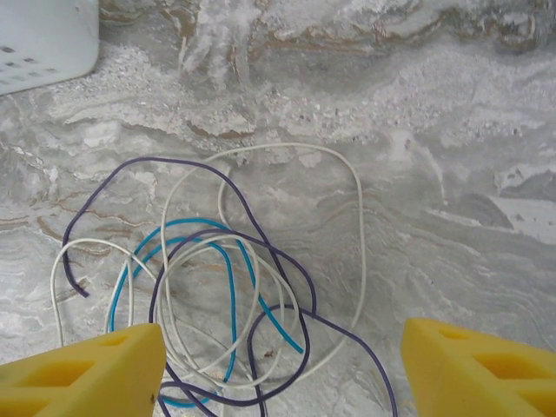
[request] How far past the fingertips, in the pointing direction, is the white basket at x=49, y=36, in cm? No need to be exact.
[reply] 12cm
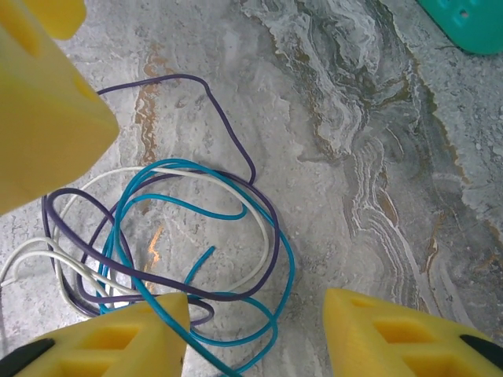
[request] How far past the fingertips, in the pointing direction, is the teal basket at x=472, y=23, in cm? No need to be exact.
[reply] 7cm
